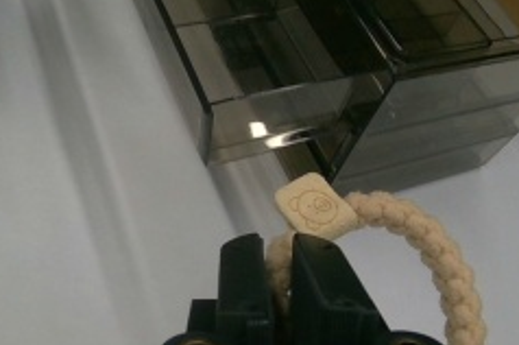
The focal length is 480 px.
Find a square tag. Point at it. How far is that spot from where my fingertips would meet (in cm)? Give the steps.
Where the fingertips would meet: at (274, 269), depth: about 11.2 cm
Square tag: at (315, 208), depth: about 9.3 cm
Forward = object depth - fingertip depth = 9.3 - 11.2 = -1.9 cm
Right of the fingertips: about 0.6 cm
Down from the fingertips: about -1.3 cm
Total distance = sqrt(forward^2 + right^2 + down^2) = sqrt((-1.9)^2 + 0.6^2 + (-1.3)^2) = 2.4 cm
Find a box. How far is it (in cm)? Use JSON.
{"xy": [343, 79], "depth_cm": 18.2}
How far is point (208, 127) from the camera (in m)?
0.172
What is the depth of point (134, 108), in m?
0.282
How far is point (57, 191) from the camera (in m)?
0.247
